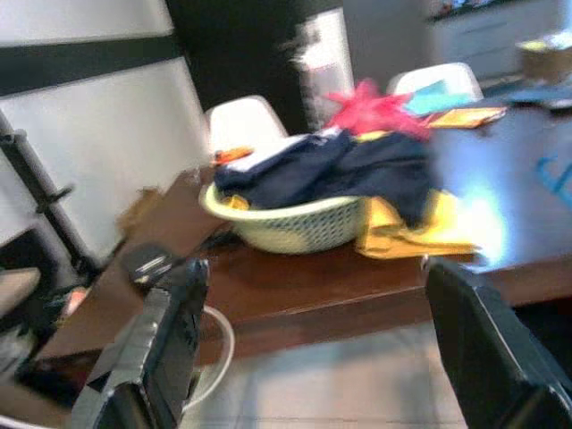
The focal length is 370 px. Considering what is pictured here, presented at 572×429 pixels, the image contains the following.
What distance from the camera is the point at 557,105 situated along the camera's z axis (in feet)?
2.394

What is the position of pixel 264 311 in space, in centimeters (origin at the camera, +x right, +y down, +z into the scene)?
(-2.6, 11.0, 40.8)

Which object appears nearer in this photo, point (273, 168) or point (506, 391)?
point (506, 391)

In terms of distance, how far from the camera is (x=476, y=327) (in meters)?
0.078

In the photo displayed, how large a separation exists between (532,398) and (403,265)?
1.146 feet

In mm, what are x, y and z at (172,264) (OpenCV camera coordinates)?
(-172, 76, 543)

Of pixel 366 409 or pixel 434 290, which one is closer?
pixel 434 290

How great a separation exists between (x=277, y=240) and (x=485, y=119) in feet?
1.935

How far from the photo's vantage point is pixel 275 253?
49.8 cm

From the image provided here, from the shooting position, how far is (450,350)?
92 millimetres

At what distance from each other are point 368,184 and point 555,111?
592mm

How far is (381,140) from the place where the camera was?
1.488 ft

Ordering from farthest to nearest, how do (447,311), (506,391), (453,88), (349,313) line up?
(453,88)
(349,313)
(447,311)
(506,391)

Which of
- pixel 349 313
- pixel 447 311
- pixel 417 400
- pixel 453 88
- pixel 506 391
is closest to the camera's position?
pixel 506 391

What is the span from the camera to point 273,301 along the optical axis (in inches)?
16.47

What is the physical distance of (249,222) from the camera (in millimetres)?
425

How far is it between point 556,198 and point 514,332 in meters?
0.482

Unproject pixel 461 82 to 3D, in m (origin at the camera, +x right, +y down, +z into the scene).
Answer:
(0.585, -0.438, 1.222)

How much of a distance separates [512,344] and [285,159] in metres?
0.403

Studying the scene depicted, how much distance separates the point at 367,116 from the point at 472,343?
0.683m

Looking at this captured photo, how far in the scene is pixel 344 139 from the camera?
48.6 cm

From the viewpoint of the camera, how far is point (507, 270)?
37.0 cm

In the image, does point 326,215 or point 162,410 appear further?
point 326,215
